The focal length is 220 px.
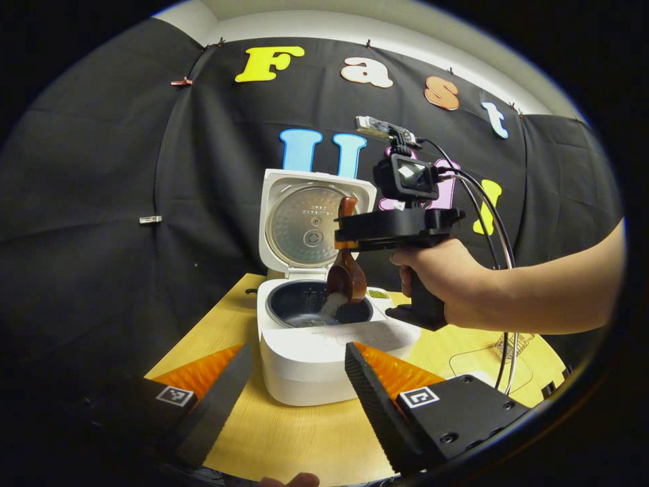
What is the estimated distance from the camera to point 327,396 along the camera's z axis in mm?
245

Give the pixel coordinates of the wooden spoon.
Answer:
[347, 274]

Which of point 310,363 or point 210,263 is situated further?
point 210,263

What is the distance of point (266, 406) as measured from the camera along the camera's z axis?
243mm

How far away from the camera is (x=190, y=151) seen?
2.260 ft

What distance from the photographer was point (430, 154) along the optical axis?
758 mm

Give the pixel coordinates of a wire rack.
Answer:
(512, 344)

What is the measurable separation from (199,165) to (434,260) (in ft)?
2.911

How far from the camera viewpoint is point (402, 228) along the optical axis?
189 mm

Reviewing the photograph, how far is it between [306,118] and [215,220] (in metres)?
0.599

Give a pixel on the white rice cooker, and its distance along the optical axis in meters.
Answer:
(305,355), 0.213 meters

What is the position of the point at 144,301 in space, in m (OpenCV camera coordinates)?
(-0.756, 0.280, 0.648)

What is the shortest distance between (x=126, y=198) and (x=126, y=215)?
0.073m

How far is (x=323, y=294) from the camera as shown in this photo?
492mm

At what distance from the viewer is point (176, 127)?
624 mm

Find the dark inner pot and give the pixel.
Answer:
(295, 308)

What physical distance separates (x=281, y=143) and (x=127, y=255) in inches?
30.68

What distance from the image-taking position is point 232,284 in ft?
2.879

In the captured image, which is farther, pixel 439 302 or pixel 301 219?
pixel 301 219

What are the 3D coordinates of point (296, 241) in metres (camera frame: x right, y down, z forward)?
(-0.061, -0.004, 0.468)

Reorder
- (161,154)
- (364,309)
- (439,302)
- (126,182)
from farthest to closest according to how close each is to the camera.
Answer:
(161,154), (126,182), (364,309), (439,302)
